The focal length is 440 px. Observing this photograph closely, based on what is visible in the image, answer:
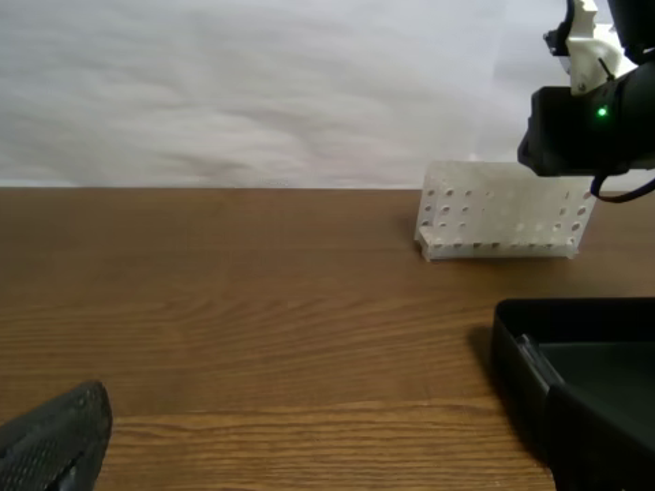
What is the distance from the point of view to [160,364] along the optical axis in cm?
33.0

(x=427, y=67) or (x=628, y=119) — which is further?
(x=427, y=67)

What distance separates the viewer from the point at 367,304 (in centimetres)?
40.8

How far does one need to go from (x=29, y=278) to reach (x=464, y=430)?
403mm

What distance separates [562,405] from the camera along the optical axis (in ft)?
0.292

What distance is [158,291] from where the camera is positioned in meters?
0.409

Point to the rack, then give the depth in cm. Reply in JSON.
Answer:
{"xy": [504, 217], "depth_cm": 47.3}

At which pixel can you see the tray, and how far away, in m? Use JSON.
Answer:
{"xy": [633, 375], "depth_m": 0.345}

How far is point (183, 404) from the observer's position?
300mm

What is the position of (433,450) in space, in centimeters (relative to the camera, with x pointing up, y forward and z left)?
(-13.1, 28.1, -6.7)

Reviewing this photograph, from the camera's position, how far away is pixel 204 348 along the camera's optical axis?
0.349 m

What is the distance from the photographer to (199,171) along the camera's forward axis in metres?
0.606

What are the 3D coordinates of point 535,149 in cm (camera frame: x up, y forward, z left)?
(7.6, 35.0, -16.5)

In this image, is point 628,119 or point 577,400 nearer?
point 577,400

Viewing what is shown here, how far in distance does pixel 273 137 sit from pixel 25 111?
0.311 m

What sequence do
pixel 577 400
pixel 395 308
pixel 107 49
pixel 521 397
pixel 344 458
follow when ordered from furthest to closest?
1. pixel 107 49
2. pixel 395 308
3. pixel 521 397
4. pixel 344 458
5. pixel 577 400

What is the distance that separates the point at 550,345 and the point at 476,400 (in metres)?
0.095

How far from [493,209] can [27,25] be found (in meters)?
0.562

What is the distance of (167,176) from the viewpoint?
606 millimetres
